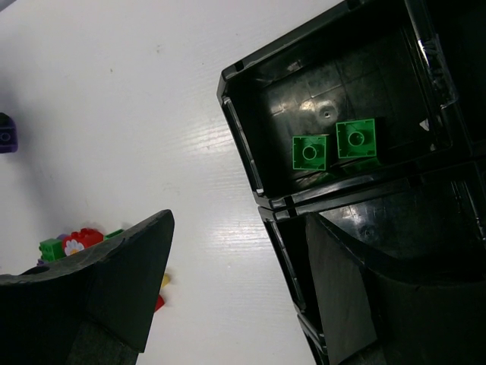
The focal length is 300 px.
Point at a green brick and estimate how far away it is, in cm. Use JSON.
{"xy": [357, 134], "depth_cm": 25.8}
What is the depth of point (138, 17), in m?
0.353
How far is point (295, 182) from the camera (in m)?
0.304
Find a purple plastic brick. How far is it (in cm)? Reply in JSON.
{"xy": [9, 144], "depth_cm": 48.7}
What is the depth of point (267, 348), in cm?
37.5
